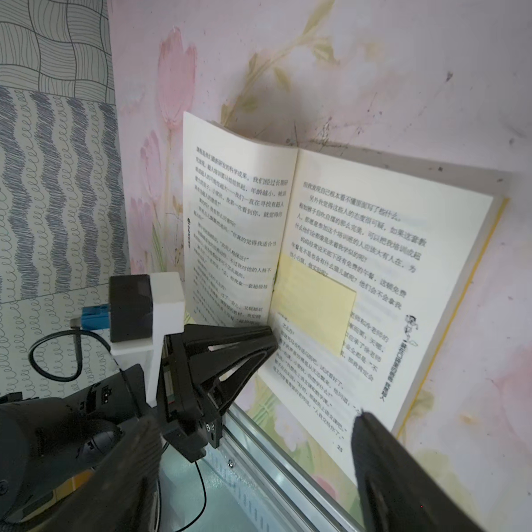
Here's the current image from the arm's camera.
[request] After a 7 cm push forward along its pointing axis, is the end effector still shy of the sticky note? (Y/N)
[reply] Y
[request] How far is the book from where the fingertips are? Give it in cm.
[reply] 15.2 cm
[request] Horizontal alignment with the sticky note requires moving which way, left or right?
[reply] right
